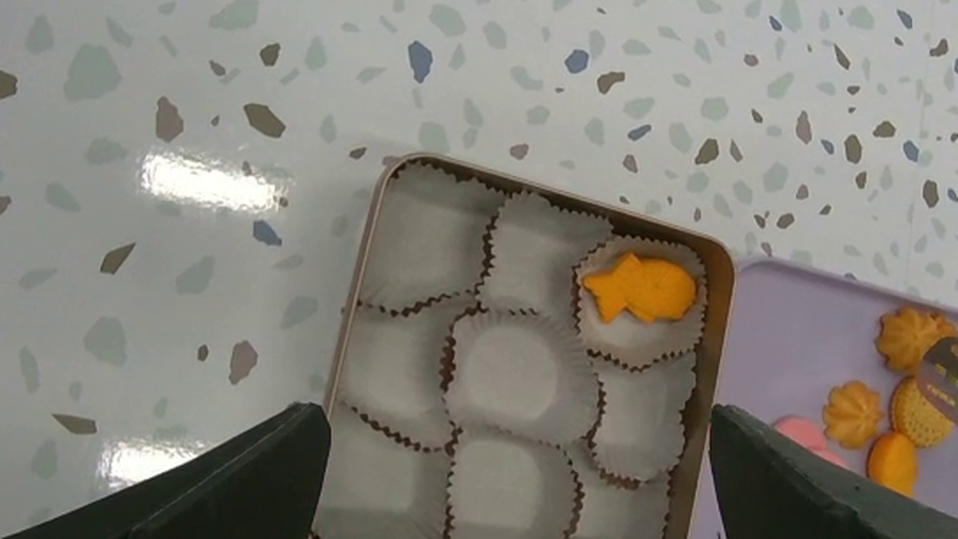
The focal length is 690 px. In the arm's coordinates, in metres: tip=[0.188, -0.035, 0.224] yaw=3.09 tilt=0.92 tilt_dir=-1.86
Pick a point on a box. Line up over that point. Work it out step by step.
Box: at (701, 384)
Going straight down, the gripper lands at: (407, 367)
Gap right in the image: about 0.149 m
Gap up in the image: about -0.009 m
Image right, in the arm's axes = (cos(yaw), sin(yaw)) = (cos(3.09), sin(3.09)) = (-0.999, 0.052)
Image up, in the arm's axes = (-sin(yaw), cos(yaw)) = (-0.052, -0.999)
Move = gap right * image right + gap up * image up = 0.149 * (-0.999, 0.052) + (-0.009) * (-0.052, -0.999) = (-0.148, 0.017) m
Goal = tip + move = (0.188, -0.035) + (-0.148, 0.017) = (0.040, -0.018) m
Length of the move = sqrt((-0.148)^2 + 0.017^2) = 0.149 m
Lined up to begin with (within 0.02 m)? 0.149 >= 0.02, so no
